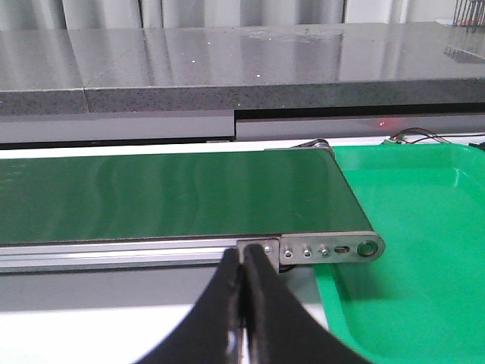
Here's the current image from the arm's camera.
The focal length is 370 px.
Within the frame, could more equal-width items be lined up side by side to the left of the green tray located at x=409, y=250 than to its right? Yes
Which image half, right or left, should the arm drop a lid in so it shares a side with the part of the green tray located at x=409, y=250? Right
